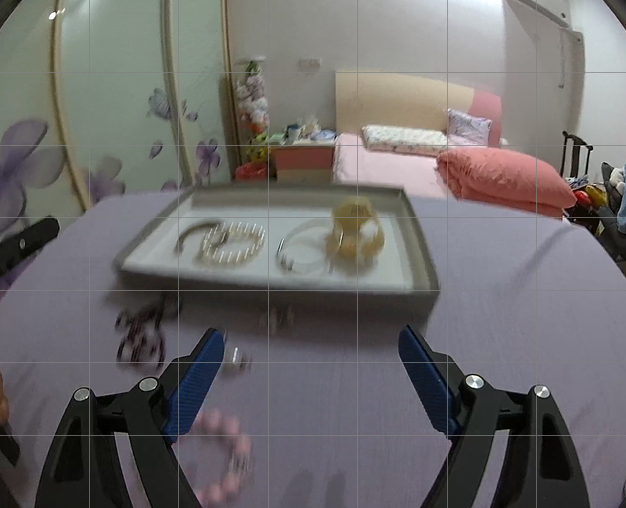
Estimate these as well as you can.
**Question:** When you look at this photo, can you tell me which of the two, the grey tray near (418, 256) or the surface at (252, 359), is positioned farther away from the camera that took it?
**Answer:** grey tray near (418, 256)

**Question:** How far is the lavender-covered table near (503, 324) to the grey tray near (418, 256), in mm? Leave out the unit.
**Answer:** 113

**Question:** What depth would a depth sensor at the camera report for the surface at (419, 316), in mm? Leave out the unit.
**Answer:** 201

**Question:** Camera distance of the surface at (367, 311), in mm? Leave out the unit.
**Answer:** 203

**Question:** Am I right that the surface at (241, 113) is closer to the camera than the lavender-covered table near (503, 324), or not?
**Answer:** No.

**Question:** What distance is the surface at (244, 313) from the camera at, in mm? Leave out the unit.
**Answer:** 219

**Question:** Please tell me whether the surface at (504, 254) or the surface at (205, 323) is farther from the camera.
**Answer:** surface at (504, 254)

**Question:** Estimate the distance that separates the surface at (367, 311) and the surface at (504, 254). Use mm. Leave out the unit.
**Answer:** 221

